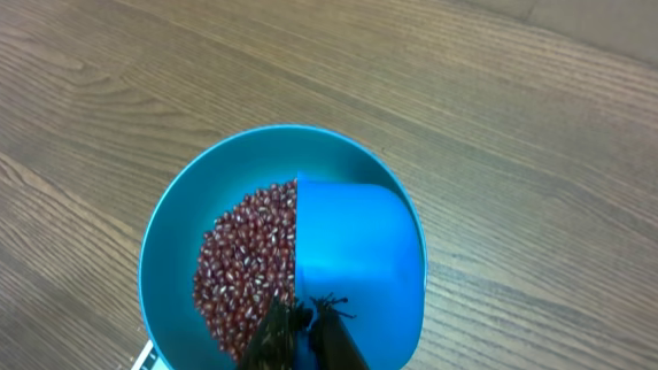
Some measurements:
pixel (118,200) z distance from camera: 0.337 m
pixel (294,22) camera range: 0.402 m
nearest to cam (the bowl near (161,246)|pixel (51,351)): The bowl near (161,246)
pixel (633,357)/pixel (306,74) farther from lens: Pixel (306,74)
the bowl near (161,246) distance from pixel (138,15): 0.318 m
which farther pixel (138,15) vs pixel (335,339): Pixel (138,15)
